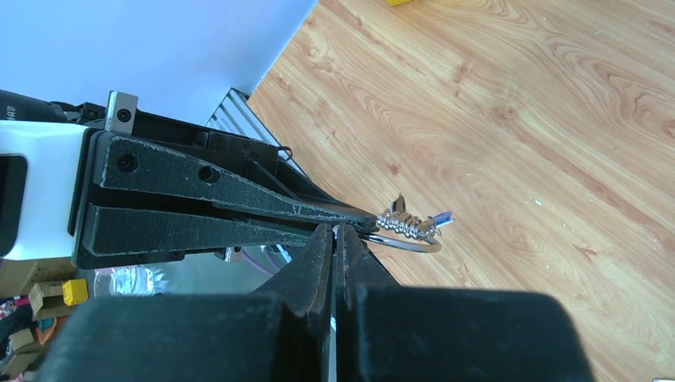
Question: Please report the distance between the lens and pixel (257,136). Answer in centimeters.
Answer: Maybe 68.1cm.

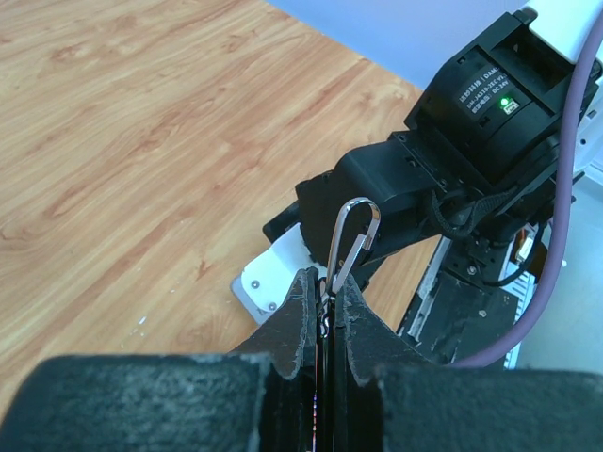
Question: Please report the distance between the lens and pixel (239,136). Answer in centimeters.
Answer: Maybe 54.6cm.

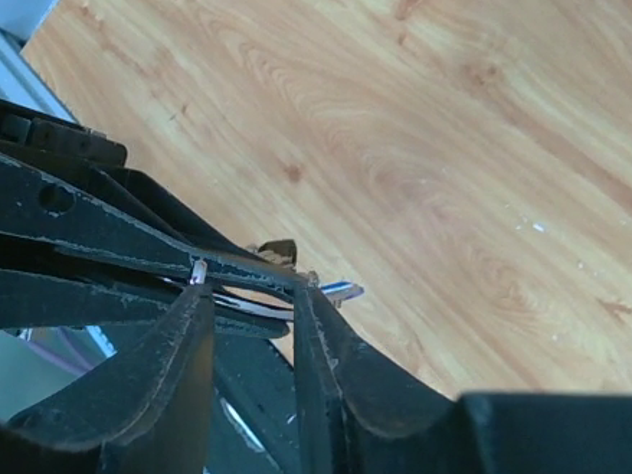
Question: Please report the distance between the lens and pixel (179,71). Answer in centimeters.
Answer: Maybe 58.3cm.

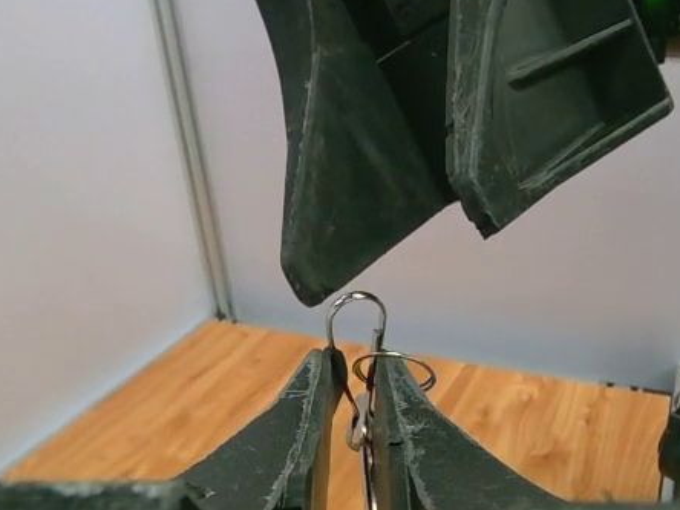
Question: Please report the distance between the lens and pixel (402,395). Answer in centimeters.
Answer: Maybe 11.0cm.

